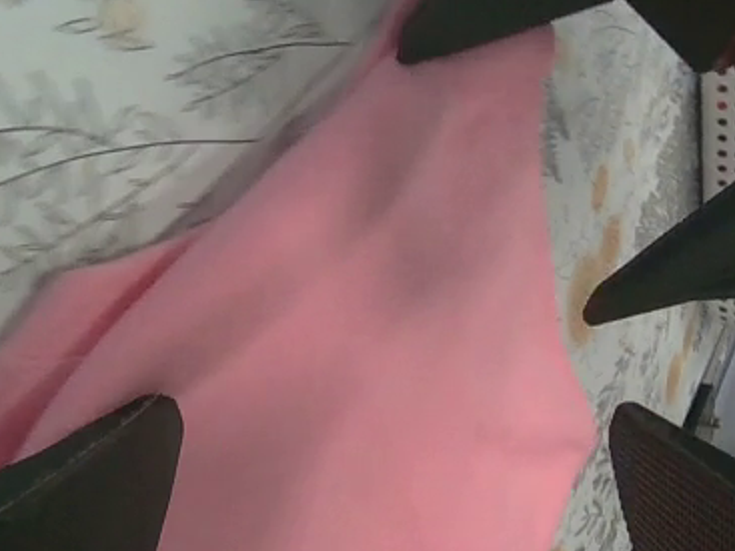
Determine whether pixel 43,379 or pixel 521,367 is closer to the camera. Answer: pixel 43,379
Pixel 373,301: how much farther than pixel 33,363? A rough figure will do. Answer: approximately 0.07 meters
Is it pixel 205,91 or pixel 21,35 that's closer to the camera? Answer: pixel 21,35
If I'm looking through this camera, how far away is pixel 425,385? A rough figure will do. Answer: approximately 0.23 meters
